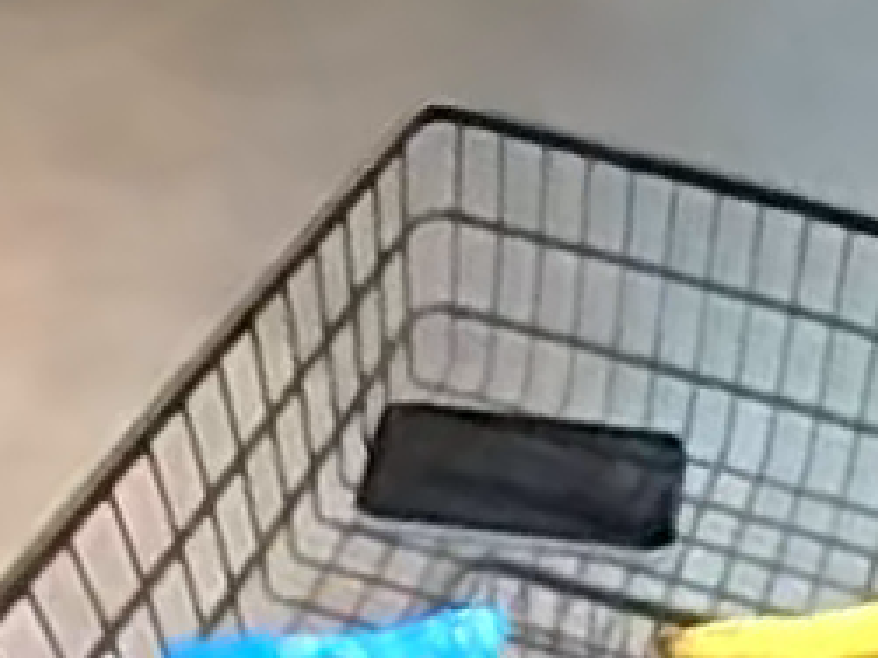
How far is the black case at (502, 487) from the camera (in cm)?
117.3
